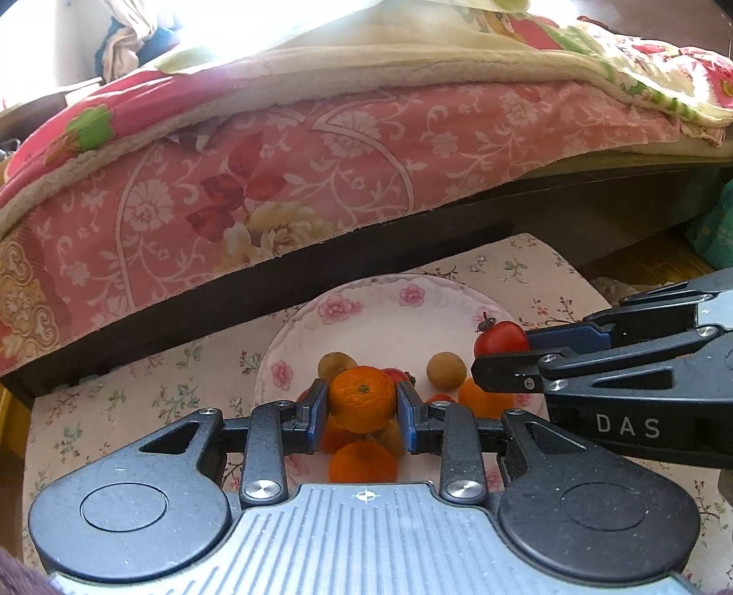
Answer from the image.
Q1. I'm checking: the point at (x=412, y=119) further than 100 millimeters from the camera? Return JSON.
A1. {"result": true}

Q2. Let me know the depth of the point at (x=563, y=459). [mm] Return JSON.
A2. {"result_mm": 63}

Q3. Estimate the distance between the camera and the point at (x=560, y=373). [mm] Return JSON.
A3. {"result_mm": 102}

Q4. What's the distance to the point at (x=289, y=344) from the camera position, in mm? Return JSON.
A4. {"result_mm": 233}

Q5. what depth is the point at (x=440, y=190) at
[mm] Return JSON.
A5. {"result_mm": 271}

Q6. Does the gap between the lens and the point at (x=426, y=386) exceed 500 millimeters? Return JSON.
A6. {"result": false}

